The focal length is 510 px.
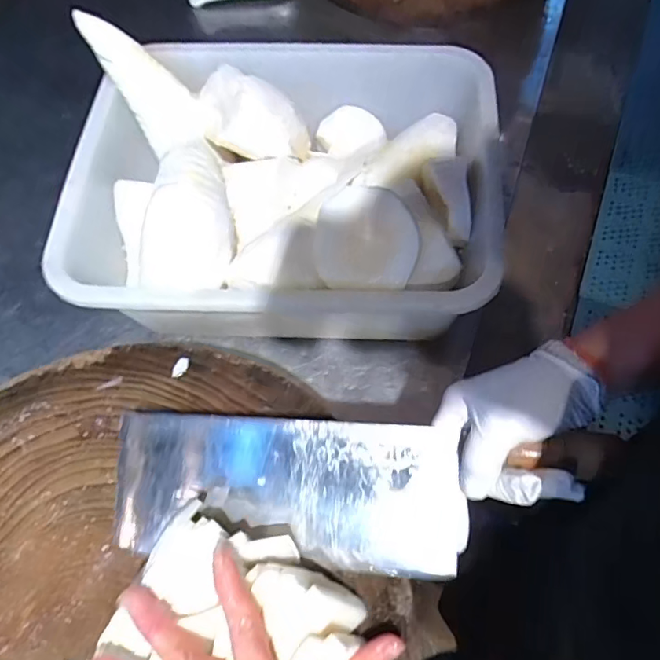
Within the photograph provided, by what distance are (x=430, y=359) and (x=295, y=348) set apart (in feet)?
0.467

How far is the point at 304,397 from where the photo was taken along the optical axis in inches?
15.86

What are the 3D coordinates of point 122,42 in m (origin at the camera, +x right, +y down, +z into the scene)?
(-0.187, -0.261, 0.516)

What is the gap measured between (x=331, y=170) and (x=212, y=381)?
0.863ft

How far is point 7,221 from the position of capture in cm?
66.2

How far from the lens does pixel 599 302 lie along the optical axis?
1.298 meters

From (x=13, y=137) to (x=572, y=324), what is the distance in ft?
3.882

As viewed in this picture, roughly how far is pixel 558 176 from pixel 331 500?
1321mm

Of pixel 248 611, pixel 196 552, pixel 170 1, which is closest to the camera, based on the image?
pixel 248 611

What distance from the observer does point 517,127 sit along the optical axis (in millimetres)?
647

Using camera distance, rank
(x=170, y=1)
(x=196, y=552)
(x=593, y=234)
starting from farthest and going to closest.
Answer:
(x=593, y=234)
(x=170, y=1)
(x=196, y=552)

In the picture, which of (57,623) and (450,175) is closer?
(57,623)

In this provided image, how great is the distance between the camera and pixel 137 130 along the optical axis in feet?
1.841

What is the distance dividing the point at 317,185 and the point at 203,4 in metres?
0.407

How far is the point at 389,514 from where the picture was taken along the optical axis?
0.340m

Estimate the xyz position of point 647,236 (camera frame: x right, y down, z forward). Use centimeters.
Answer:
(86.7, -25.5, 135.7)

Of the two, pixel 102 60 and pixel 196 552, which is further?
pixel 102 60

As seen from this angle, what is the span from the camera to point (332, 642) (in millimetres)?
291

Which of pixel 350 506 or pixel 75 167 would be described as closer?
pixel 350 506

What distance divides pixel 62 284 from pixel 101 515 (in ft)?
0.637

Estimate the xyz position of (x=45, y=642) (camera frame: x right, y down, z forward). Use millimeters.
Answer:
(-188, 208, 341)

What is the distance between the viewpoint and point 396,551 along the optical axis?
13.23 inches

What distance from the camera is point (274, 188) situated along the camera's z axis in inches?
21.50
